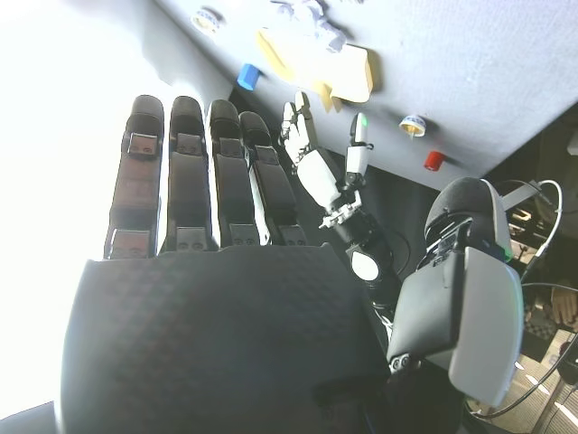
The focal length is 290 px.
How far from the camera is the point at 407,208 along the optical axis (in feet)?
2.940
